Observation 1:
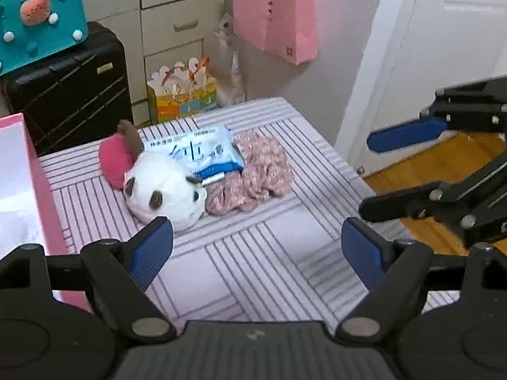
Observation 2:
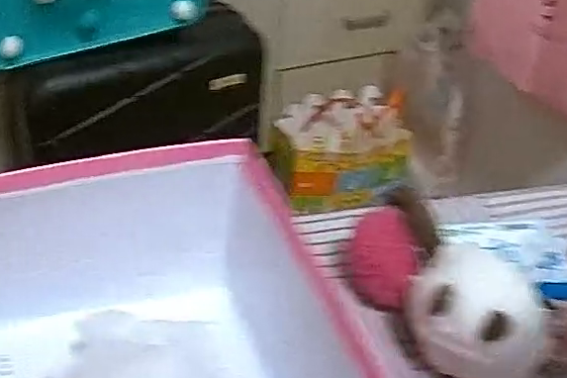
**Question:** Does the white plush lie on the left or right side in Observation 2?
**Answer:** right

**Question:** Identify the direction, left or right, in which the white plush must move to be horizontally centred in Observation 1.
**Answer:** right

